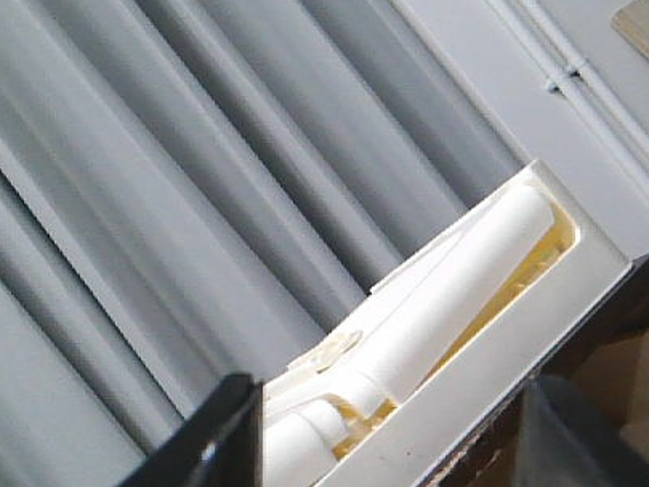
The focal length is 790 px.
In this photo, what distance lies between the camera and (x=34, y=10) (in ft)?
2.969

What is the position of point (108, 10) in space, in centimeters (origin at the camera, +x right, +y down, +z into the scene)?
(-25.3, -27.5, 94.6)

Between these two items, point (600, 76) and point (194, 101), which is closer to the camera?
point (194, 101)

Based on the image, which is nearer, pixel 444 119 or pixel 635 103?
pixel 444 119

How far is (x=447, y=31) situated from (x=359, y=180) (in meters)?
0.280

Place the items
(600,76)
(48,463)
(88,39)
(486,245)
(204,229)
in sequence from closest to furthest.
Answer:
(486,245) → (48,463) → (204,229) → (88,39) → (600,76)

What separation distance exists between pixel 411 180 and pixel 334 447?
2.391 feet

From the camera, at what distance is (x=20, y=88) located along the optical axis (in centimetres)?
90.7

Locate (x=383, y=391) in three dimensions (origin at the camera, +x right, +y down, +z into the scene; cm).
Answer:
(2.5, 6.1, 33.0)

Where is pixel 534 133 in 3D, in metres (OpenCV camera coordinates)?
(0.301, -0.157, 1.107)

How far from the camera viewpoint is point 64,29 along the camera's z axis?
3.066 feet

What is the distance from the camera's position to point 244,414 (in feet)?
0.326

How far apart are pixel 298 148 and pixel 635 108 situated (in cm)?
55.6

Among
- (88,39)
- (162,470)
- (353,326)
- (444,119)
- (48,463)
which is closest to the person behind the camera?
(162,470)

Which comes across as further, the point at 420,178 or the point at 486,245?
the point at 420,178

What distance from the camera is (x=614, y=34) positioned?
1207mm

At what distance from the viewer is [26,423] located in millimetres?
774

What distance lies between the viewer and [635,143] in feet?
3.750

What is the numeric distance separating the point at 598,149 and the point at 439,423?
904 mm

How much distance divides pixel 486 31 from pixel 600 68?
19.4cm

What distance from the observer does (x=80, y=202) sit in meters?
0.877

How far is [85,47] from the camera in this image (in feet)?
3.083

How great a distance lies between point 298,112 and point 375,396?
0.739m
